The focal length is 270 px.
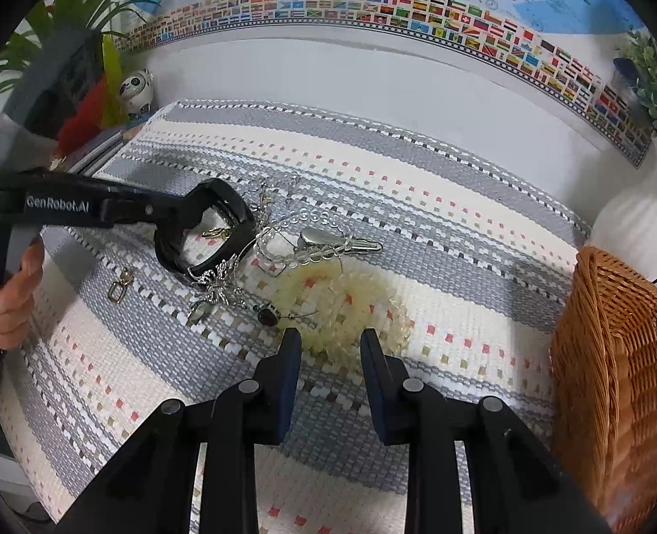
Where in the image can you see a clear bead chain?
[307,217]

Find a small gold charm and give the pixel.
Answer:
(117, 288)

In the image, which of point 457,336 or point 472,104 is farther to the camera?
point 472,104

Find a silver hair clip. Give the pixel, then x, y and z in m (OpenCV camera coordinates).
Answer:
(333,238), at (0.003, -0.019, 0.180)

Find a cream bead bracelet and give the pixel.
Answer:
[354, 301]

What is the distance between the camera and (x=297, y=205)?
200mm

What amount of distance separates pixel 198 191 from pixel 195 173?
0.093 metres

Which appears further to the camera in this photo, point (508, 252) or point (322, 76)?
point (322, 76)

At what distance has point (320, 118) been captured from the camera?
266 millimetres

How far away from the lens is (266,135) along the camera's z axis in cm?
25.3

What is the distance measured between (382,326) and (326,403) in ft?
0.174

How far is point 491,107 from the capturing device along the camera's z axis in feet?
0.655

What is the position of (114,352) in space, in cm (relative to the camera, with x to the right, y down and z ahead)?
(-13.6, 5.4, 12.0)

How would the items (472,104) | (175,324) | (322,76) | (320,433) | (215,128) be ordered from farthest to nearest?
(215,128), (322,76), (472,104), (175,324), (320,433)

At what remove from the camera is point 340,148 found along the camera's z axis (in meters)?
0.240

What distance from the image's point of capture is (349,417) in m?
0.115

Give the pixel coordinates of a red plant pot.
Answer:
(83, 120)

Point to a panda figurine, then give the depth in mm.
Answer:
(137, 90), 291 mm

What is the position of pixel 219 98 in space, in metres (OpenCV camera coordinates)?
(-0.163, -0.251, 0.312)

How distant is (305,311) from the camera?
14.8cm

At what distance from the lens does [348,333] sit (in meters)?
0.142

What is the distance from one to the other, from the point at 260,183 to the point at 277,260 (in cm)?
8.4

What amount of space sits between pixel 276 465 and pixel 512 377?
0.144 metres
